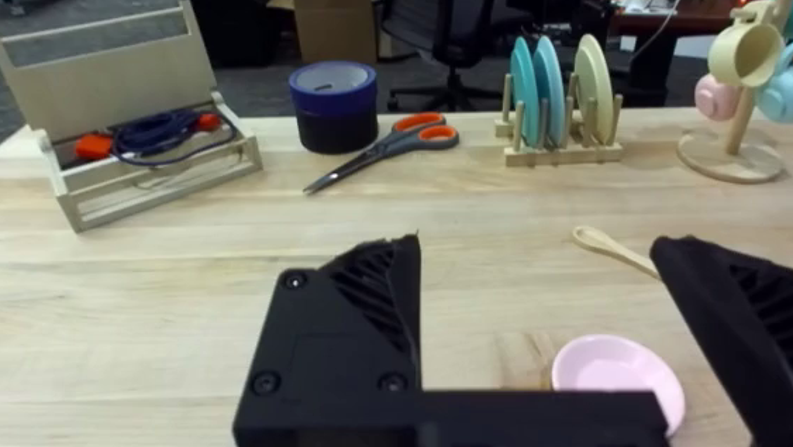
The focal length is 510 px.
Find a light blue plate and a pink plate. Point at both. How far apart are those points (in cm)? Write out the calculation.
Light blue plate: pixel (548, 79), depth ≈ 50.2 cm
Pink plate: pixel (602, 364), depth ≈ 34.4 cm
Gap across the image ≈ 23.1 cm
Depth gap = 50.2 − 34.4 = 15.8 cm
Straight-line distance = √(gap across the image² + depth gap²) = √(23.1² + 15.8²) = 28.0 cm
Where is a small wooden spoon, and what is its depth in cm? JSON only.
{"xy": [592, 239], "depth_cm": 45.2}
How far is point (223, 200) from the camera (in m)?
0.514
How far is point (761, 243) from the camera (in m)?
0.448
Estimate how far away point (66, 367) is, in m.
0.355
